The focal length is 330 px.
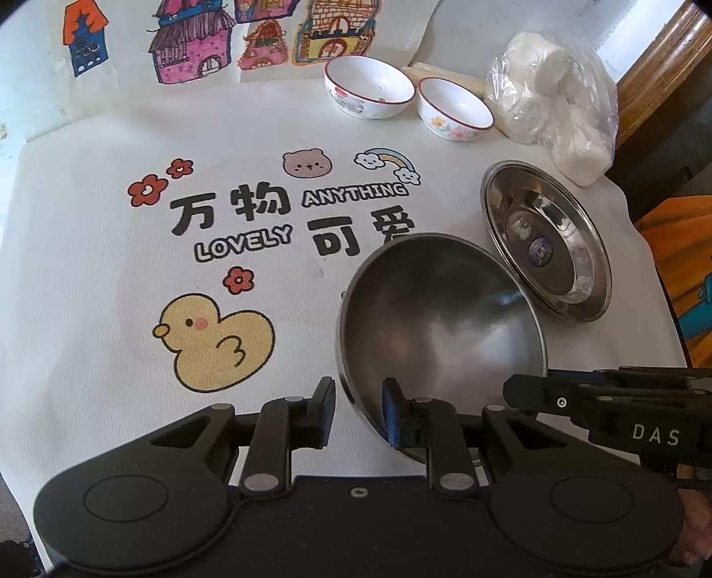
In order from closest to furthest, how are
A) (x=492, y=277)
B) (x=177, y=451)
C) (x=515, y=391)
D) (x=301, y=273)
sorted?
(x=177, y=451) < (x=515, y=391) < (x=492, y=277) < (x=301, y=273)

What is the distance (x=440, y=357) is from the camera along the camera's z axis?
18.3 cm

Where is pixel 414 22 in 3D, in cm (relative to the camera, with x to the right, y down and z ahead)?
(6.0, -30.9, 26.1)

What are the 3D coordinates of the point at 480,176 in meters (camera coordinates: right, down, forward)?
(0.123, -0.131, 0.303)

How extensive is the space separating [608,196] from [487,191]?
327 mm

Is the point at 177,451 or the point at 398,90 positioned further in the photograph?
the point at 398,90

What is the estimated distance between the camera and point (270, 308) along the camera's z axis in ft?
0.645

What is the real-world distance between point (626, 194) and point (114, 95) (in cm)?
92.7

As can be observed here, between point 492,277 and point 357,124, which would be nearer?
point 492,277

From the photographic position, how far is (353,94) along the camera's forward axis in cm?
24.5

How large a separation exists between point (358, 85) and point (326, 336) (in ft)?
0.861

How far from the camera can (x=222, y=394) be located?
6.71 inches

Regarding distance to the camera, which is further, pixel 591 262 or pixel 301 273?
pixel 591 262

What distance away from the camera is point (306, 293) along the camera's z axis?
0.206 metres

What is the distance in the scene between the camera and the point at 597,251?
10.83 inches

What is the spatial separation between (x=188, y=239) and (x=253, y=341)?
3.28 inches

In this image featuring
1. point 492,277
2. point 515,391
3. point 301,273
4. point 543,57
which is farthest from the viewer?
point 543,57

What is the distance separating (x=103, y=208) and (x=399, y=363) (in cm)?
23.4

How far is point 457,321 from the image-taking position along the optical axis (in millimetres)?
189

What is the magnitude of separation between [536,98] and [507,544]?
42.0 centimetres

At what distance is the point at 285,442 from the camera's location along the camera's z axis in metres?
0.074

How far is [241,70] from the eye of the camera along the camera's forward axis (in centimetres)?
25.6

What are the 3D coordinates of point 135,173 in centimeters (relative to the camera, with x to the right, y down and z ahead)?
(-17.4, -10.4, 20.1)
